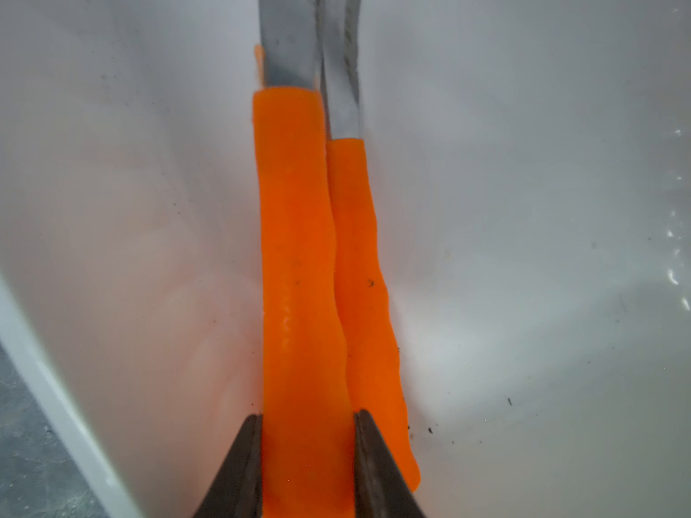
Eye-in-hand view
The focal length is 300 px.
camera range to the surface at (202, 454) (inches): 3.8
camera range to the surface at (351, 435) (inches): 3.2
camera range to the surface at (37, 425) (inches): 4.8
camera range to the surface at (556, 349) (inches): 6.7
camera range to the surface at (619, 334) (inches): 6.9
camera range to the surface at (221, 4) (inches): 4.1
